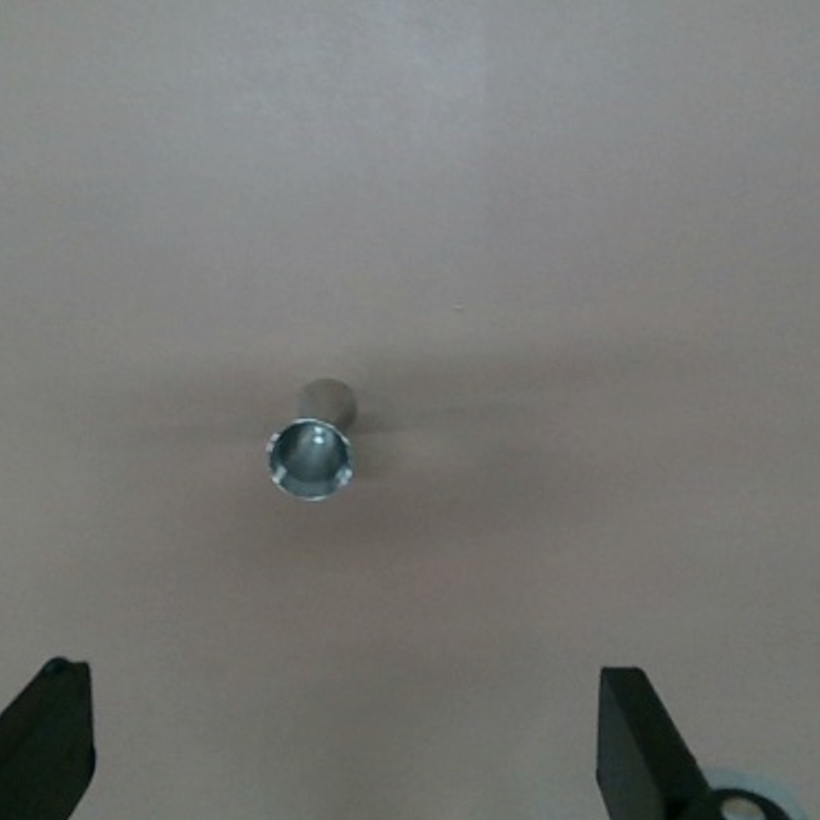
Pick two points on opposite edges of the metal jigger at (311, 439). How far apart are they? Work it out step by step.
Physical size ≈ 4.5 cm
Edge pixels: (271, 438), (349, 440)
Apparent size = √((349 − 271)² + (440 − 438)²) = 78 px
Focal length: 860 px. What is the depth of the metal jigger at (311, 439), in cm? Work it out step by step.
Depth = focal length × physical size / apparent size = 860 × 4.5 / 78 = 49.6 cm
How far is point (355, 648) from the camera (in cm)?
63.4
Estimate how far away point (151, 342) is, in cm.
58.6
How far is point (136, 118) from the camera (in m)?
0.556
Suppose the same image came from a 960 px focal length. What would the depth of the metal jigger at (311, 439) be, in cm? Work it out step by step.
Depth = focal length × physical size / apparent size = 960 × 4.5 / 78 = 55.4 cm
